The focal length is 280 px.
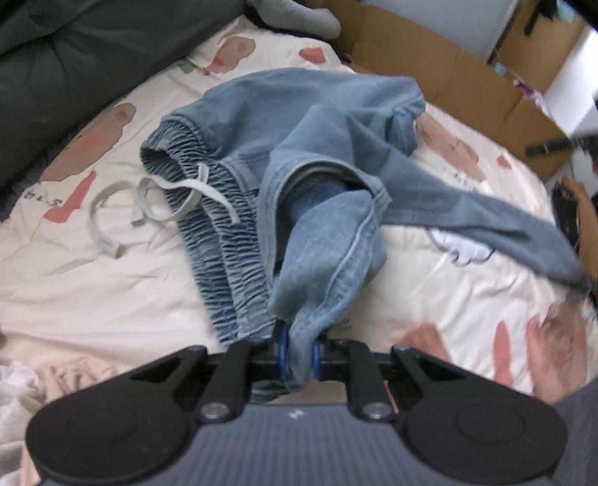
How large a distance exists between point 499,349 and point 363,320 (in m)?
0.211

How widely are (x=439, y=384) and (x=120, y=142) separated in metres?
0.456

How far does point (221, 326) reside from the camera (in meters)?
0.213

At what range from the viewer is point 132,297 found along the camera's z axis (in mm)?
227

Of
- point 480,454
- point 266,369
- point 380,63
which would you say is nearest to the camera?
point 480,454

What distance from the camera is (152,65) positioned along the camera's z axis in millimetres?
395

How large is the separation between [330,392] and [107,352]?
0.204m

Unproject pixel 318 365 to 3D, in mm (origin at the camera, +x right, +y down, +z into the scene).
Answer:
(8, 38, 93)

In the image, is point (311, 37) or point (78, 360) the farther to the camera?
point (311, 37)

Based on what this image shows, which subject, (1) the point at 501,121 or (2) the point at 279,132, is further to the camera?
(1) the point at 501,121

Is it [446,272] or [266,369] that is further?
[446,272]

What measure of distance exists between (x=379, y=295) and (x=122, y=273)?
0.270 m

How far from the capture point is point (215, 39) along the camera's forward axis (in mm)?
458

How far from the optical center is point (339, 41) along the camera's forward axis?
2.215ft

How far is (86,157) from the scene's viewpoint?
0.977ft

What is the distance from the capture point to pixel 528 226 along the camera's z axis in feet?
1.380

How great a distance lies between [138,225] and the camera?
0.263 meters

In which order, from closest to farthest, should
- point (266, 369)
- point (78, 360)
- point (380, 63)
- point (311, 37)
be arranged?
point (266, 369), point (78, 360), point (311, 37), point (380, 63)

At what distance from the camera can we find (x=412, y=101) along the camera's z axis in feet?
1.288

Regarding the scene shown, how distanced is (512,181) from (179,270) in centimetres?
76.0

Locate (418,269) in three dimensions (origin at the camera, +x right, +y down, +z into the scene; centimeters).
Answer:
(14.6, 1.3, 30.9)

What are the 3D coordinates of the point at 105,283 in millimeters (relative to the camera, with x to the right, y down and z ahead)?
(-194, 25, 226)

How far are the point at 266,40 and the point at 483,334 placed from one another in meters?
0.713
